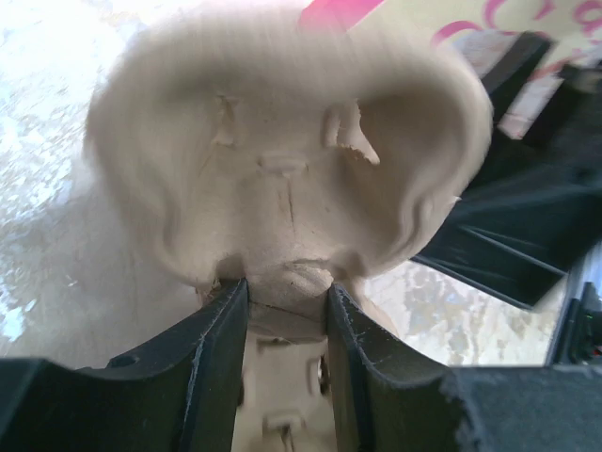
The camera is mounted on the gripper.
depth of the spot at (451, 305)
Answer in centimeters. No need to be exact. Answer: around 44 centimeters
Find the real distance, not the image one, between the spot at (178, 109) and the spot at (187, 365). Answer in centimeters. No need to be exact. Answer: around 9 centimeters
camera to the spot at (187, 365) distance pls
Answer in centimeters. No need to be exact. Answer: around 7 centimeters
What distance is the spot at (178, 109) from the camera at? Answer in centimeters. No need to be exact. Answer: around 12 centimeters
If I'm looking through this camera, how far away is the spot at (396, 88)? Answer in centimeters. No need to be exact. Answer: around 12 centimeters
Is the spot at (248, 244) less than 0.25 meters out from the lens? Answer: yep
